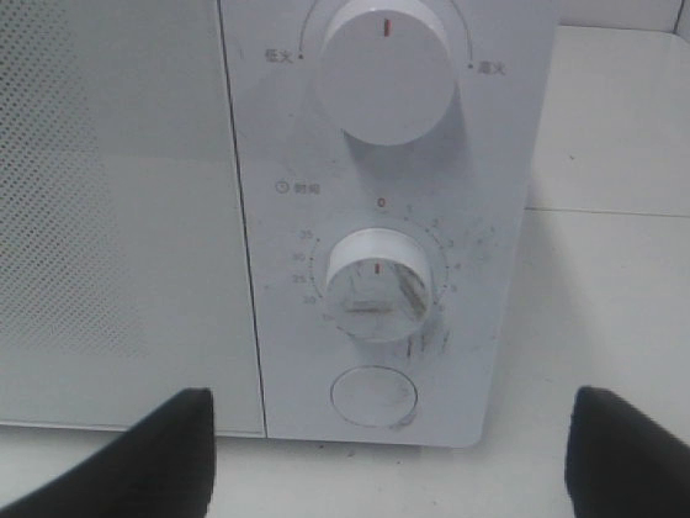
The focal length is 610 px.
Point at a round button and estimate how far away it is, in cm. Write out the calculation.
Location: (373, 395)
Edges: (330, 396), (417, 396)
Size in the image = 417 − 330 = 87 px
Physical size ≈ 3.6 cm
Distance = focal length × physical size ÷ size in the image = 610 × 3.6 ÷ 87 = 25.2 cm
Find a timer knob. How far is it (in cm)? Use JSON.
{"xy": [381, 283], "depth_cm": 20.2}
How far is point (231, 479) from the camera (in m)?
0.275
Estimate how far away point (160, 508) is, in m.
0.093
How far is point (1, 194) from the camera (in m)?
0.208
